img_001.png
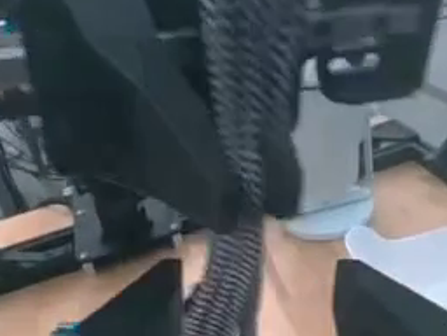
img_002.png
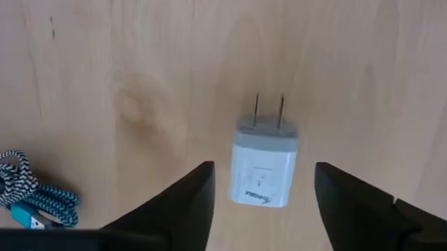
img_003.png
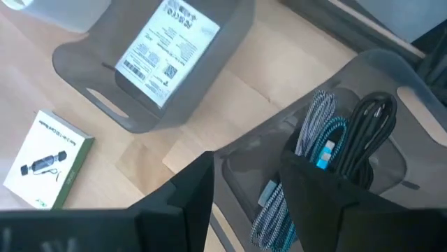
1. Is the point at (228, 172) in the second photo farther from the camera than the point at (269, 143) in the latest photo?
No
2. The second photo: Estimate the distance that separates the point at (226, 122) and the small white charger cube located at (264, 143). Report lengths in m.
About 0.035 m
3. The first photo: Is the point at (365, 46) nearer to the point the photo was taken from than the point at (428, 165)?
Yes
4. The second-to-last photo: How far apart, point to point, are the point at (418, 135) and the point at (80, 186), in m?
About 0.211 m
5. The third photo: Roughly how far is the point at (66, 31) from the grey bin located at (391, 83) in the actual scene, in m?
About 0.402 m
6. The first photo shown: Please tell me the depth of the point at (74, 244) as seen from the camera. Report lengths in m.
About 0.651 m
